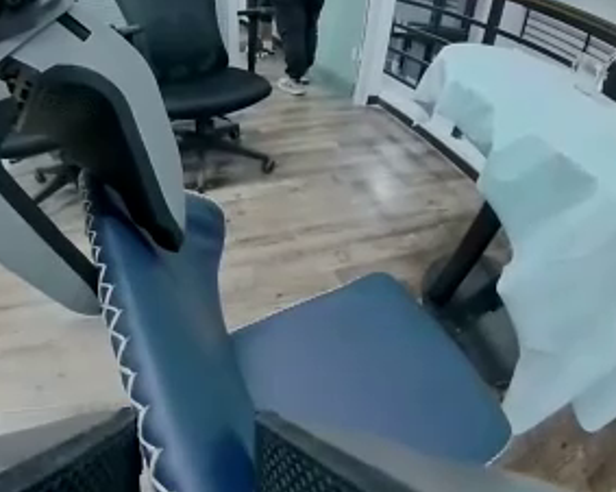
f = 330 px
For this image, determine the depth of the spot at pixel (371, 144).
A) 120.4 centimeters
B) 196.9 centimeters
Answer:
B
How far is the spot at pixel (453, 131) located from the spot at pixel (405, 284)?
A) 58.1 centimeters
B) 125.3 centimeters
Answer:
B
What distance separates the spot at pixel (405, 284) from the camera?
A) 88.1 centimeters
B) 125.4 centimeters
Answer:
B
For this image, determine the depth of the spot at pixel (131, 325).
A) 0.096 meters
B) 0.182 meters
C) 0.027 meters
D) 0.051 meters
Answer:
A
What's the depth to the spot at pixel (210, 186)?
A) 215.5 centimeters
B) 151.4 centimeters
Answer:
B
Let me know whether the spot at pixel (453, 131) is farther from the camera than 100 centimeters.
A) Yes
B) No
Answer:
A
